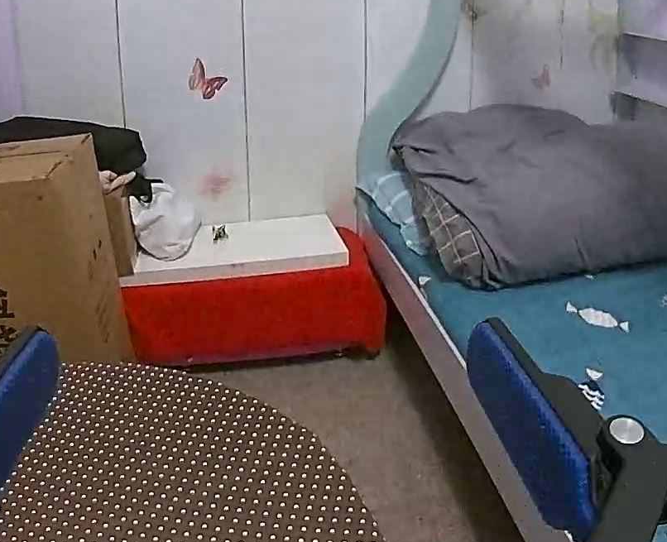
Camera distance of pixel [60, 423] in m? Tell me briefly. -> Pixel [60, 423] lies at roughly 0.48 m from the camera.
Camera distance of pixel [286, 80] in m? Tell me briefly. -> Pixel [286, 80] lies at roughly 1.55 m from the camera.
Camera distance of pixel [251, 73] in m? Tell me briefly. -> Pixel [251, 73] lies at roughly 1.51 m from the camera.
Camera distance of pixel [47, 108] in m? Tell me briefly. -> Pixel [47, 108] lies at roughly 1.39 m from the camera.
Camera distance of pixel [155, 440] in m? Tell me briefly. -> Pixel [155, 440] lies at roughly 0.48 m from the camera.
